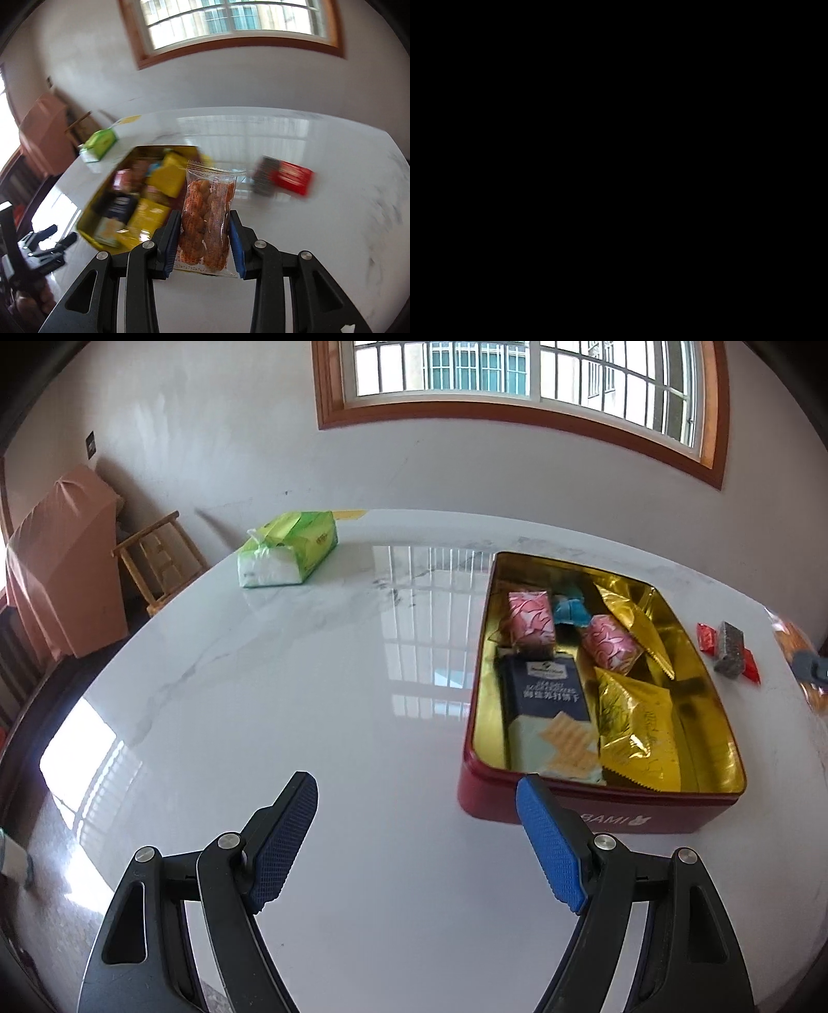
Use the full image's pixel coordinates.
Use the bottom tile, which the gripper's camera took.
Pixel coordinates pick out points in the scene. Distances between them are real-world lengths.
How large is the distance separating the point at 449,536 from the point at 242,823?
0.452 metres

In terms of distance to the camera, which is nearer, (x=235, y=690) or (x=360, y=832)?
(x=360, y=832)

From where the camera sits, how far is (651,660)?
240mm

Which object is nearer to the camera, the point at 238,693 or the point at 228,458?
the point at 238,693

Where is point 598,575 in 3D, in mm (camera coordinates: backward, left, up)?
(-263, -180, 113)

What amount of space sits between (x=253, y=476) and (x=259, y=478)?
3.5 cm

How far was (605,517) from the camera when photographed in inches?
33.91

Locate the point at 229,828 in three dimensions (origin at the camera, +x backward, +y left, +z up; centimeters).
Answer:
(-15.6, 11.2, -8.3)

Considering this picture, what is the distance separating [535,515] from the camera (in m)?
0.936

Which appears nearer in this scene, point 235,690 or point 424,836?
point 424,836

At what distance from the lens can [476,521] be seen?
1.626 feet

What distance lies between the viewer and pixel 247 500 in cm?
107.8

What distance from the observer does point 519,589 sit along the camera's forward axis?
28.4cm

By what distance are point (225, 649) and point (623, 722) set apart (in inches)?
13.49

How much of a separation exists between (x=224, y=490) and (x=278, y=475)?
1.085 ft

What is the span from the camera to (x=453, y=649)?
0.846 ft

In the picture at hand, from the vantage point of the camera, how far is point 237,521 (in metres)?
1.157

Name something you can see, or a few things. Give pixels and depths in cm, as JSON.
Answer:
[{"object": "dark cracker box", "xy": [549, 704], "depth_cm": 18.7}]
